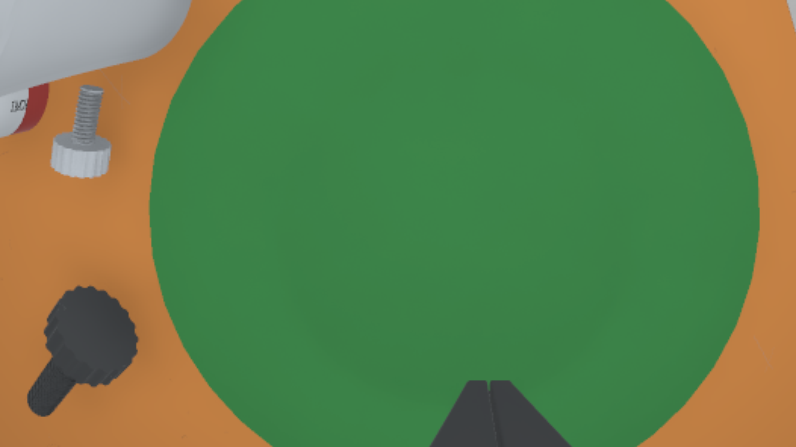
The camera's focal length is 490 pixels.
Which gripper-frame move puts the fingers right at the cup? Measure in millimeters. Format: JSON Use signs: + is right and down and forward.
Answer:
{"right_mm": -114, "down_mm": -93, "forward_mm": 18}
which way to nudge the arm for the spot at (321,87), left or right
Format: JSON
Answer:
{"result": "left"}
need to line up on the bolt at (82,144), how much each way
Measure in millimeters. Format: JSON Count right and down as positive.
Answer:
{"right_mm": -167, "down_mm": -56}
How far is the plate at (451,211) from where the picture was taken? Measure in millimeters. Format: JSON
Answer:
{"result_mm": 195}
side-to-side offset of the plate from fingertips
Measure in millimeters. Format: JSON Use signs: + is right.
Answer:
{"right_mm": -7}
From this vantage point, how far off is the bolt at (82,144)? Measure in millimeters. Format: JSON
Answer:
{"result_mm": 172}
